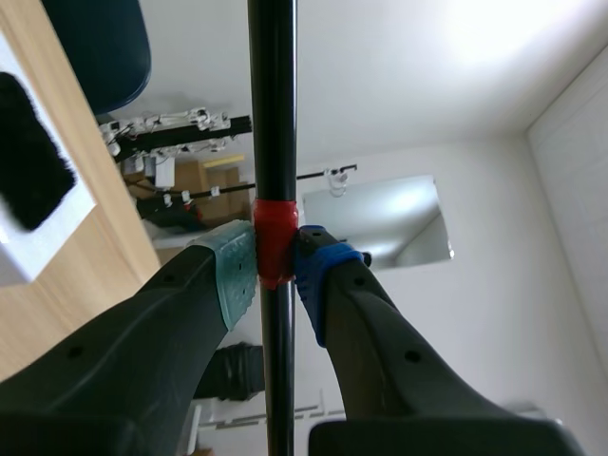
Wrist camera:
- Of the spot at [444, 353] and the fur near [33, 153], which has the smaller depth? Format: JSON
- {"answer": "fur near [33, 153]"}
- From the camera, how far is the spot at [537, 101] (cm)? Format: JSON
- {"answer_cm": 217.6}
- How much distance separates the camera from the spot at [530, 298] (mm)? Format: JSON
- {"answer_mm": 2302}
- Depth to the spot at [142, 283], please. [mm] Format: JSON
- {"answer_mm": 571}
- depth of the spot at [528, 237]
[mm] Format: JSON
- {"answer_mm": 2392}
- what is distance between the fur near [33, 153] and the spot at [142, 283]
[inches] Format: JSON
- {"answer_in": 13.3}
